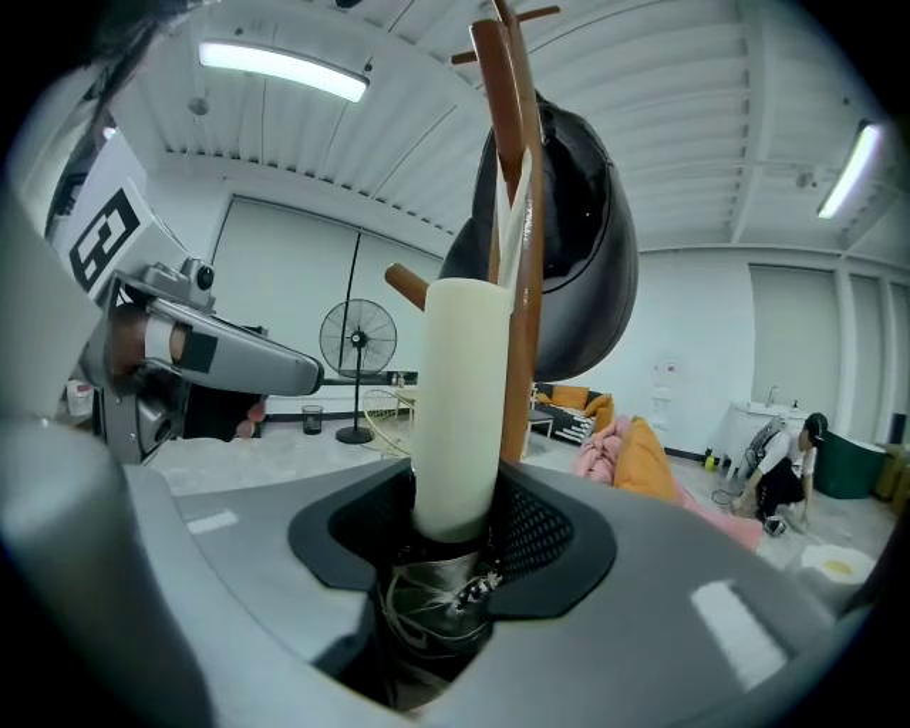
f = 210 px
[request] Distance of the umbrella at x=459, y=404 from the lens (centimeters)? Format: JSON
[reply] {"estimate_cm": 8.1}
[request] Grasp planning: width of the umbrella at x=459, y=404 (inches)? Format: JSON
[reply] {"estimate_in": 1.5}
